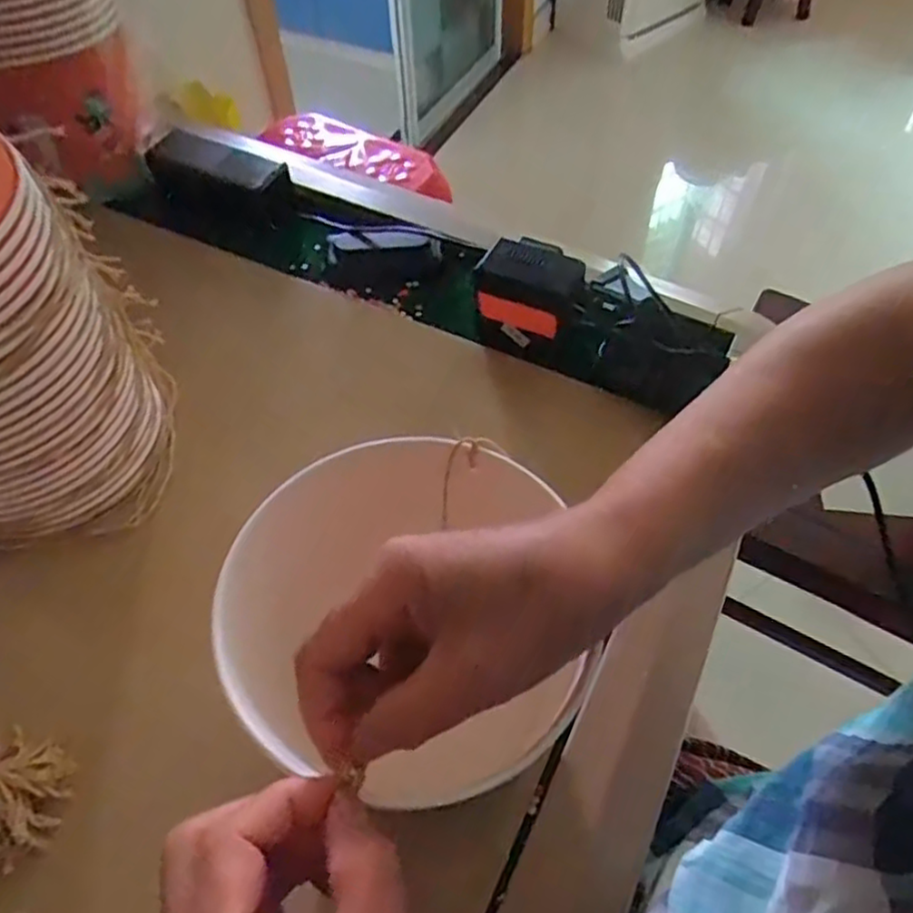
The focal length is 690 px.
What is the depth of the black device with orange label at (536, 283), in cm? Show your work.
Edge pixels: (475, 270), (576, 302)
True span: about 8.4 cm
Span in pixels = sqrt((576 - 475)^2 + (302 - 270)^2) = 106 px
Distance = focal length * true span / span in pixels = 690 * 8.4 / 106 = 54.7 cm
